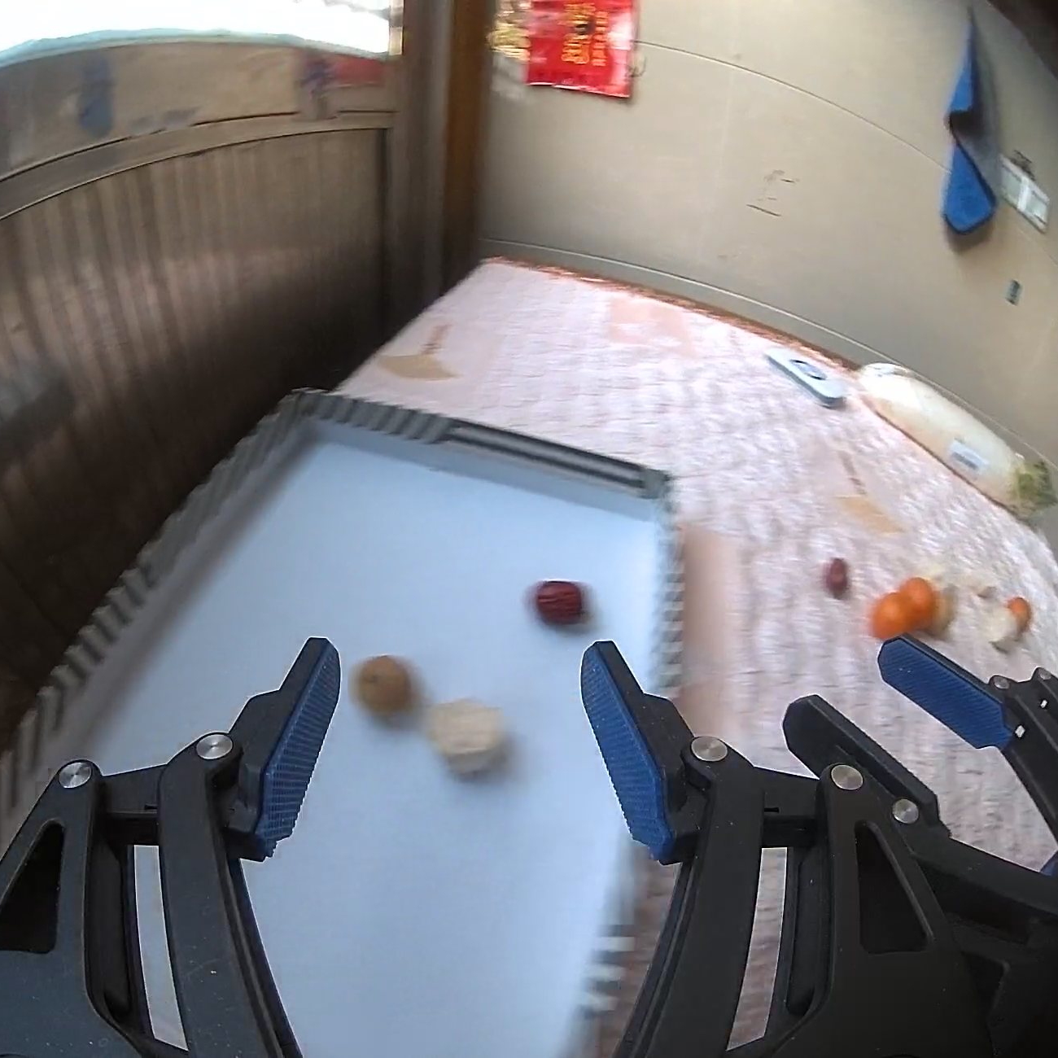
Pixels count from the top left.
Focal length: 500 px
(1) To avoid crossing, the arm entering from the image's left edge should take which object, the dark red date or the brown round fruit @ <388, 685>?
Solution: the brown round fruit
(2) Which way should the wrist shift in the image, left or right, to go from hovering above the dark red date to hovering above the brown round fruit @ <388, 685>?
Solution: left
